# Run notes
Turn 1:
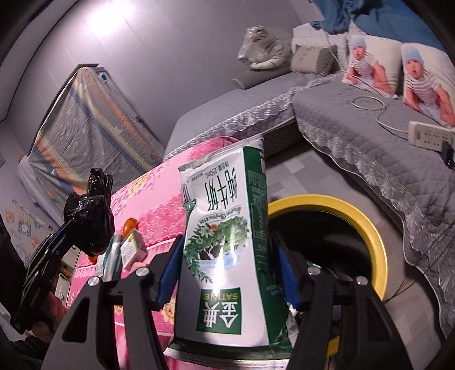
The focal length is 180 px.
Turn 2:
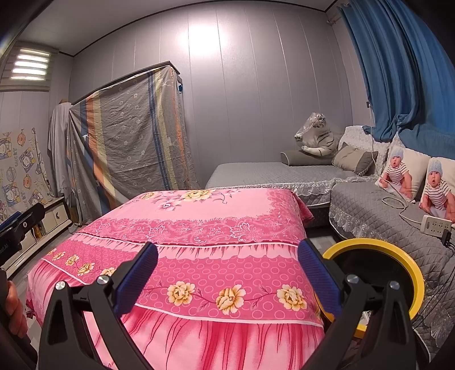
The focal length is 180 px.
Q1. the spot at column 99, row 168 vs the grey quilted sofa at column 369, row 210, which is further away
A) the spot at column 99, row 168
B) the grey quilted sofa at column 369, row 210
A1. A

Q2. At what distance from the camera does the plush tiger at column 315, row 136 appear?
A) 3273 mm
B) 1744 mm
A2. B

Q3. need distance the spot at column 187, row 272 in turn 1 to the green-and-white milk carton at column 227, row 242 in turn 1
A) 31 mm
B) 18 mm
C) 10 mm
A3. A

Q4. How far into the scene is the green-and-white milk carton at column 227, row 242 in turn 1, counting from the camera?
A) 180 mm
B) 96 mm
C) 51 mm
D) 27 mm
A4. B

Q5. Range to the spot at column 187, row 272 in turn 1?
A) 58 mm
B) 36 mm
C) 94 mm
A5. C

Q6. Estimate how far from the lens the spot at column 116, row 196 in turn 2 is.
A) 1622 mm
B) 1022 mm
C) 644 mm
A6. A

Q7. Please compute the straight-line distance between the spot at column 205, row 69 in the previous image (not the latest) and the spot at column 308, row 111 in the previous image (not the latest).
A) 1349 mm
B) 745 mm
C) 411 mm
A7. A

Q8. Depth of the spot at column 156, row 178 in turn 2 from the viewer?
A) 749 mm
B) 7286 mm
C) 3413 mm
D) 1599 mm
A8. D

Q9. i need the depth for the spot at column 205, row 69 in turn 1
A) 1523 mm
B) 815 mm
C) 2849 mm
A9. A

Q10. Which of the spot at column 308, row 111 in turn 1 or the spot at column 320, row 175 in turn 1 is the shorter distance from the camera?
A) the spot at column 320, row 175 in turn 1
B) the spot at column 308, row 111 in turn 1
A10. B

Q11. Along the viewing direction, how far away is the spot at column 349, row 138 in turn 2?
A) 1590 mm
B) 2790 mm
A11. A

